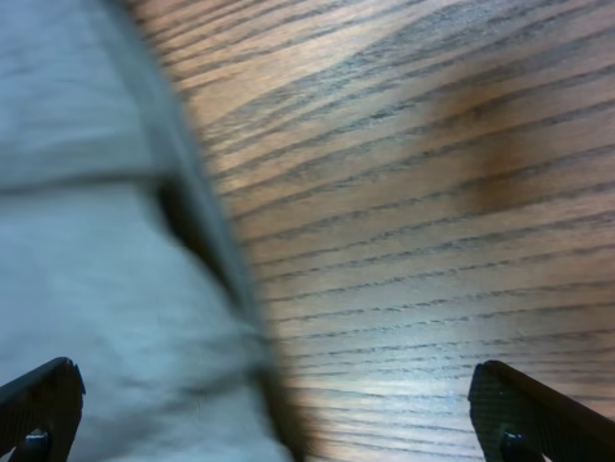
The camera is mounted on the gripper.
The grey cloth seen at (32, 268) sits 15.3 cm from the gripper's fingertips.
